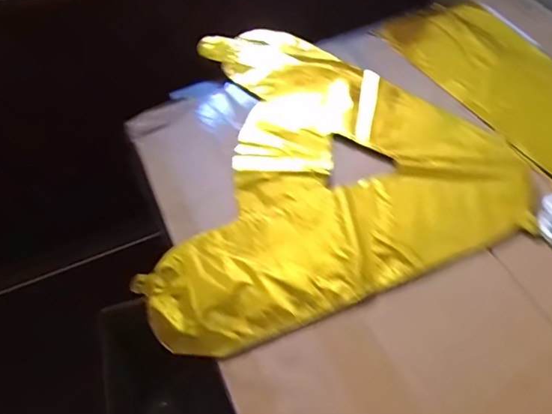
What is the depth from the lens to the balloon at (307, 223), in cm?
52.0
